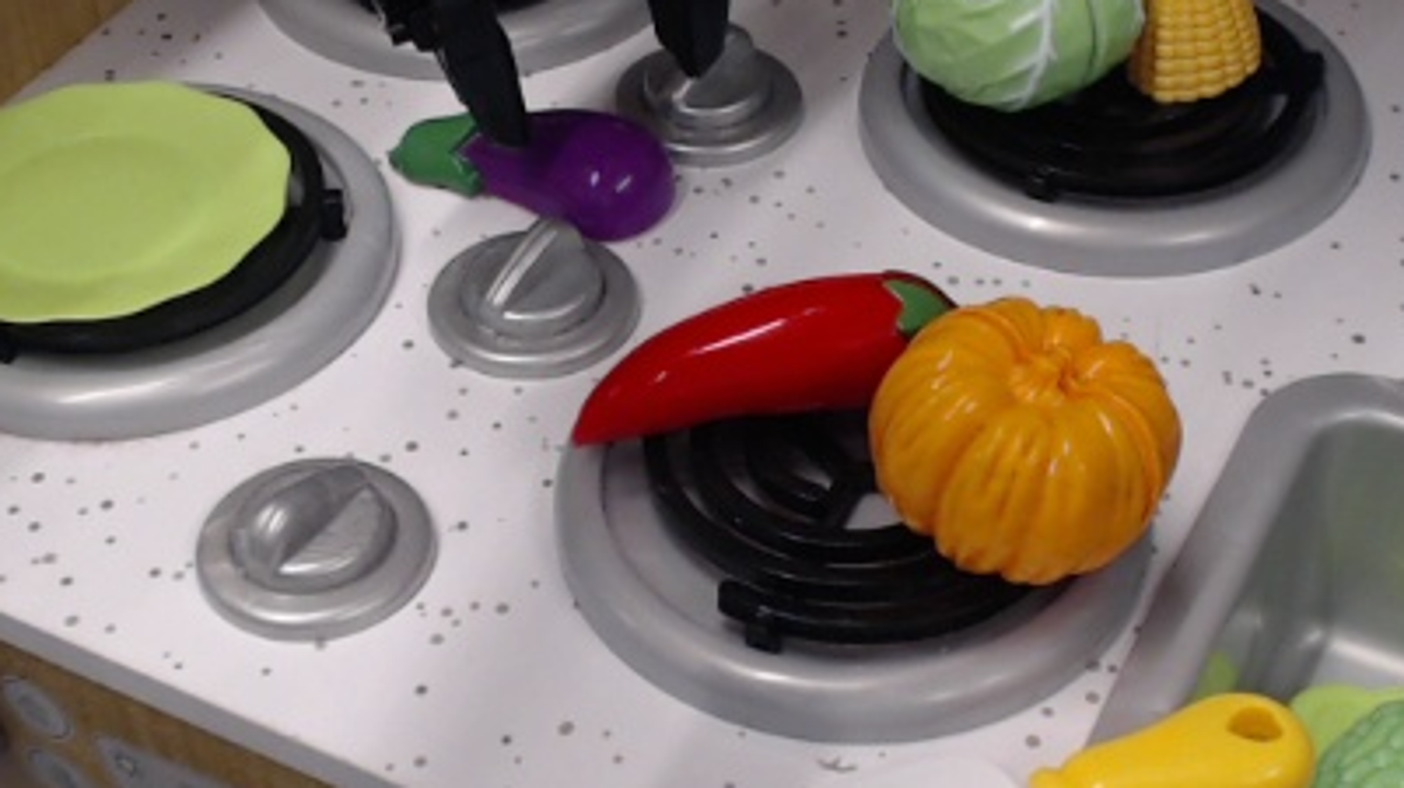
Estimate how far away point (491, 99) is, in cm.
53.4
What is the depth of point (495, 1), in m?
0.519
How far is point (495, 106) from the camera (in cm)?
53.7
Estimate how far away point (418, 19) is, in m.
0.520
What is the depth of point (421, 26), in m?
0.521
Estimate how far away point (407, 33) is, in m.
0.521
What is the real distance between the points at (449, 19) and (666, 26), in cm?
7.8
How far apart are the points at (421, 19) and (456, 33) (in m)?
0.011
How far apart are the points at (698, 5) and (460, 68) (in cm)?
6.5
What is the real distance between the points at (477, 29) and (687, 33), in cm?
6.3
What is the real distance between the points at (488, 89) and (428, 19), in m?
0.023
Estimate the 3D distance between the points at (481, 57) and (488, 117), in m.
0.019
